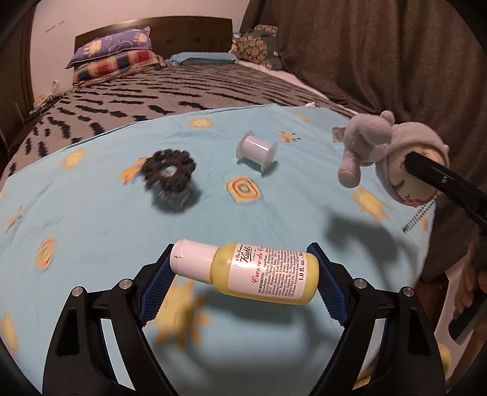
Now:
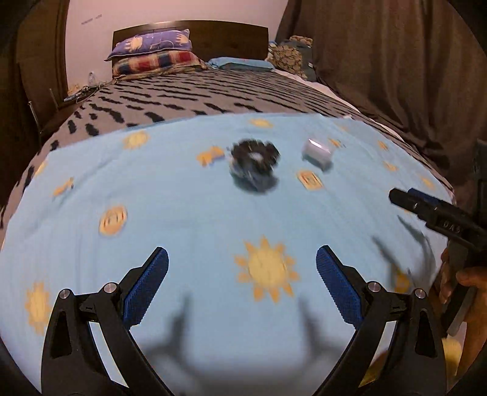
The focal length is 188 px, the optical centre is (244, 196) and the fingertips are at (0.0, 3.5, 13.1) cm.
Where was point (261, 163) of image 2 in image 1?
[172, 179]
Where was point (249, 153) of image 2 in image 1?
[160, 168]
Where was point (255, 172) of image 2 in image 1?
[165, 190]
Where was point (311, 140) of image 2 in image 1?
[247, 138]
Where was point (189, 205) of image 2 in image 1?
[104, 233]
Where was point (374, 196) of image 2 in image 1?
[327, 203]
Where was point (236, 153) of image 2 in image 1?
[146, 169]
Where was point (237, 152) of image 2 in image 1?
[147, 167]
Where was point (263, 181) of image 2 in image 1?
[183, 198]
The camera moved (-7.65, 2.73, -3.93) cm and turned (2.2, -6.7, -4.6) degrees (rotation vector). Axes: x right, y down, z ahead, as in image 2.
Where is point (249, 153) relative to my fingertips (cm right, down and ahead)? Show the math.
Match in image 1: (160, 168)
Lens distortion: too large to triangulate
Estimated depth: about 24.1 cm
Right of the camera = (x - centre x) * depth / focal length = (249 - 244) * 24.1 / 188 = 0.6 cm
Down from the camera = (y - centre y) * depth / focal length = (153 - 196) * 24.1 / 188 = -5.5 cm
From the fingertips = (right, down, depth) - fingertips = (0.6, -5.5, 24.1) - (0.0, 3.5, 13.1) = (0.6, -9.0, 11.0) cm
Between the fingers? no
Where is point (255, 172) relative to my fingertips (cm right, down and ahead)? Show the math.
Match in image 1: (165, 190)
Lens distortion: small
Without the rotation = (165, 190) rotated by (-2.2, 6.7, 4.6) degrees = (190, 192)
Disparity in x = 190 - 255 = -65 px
Pixels from centre = 190 - 244 = -54 px
Depth = (focal length * move right - pixels from centre * move ahead) / disparity = (188 * (-7.65) - (-54) * (-3.93)) / (-65) = (-1438.2 - 212.22) / (-65) = -1650.42 / (-65) = 25.4 cm
Right of the camera = (x - centre x) * depth / focal length = (255 - 244) * 25.4 / 188 = 1.5 cm
Down from the camera = (y - centre y) * depth / focal length = (172 - 196) * 25.4 / 188 = -3.2 cm
From the fingertips = (right, down, depth) - fingertips = (1.5, -3.2, 25.4) - (0.0, 3.5, 13.1) = (1.5, -6.7, 12.3) cm
Between the fingers? no
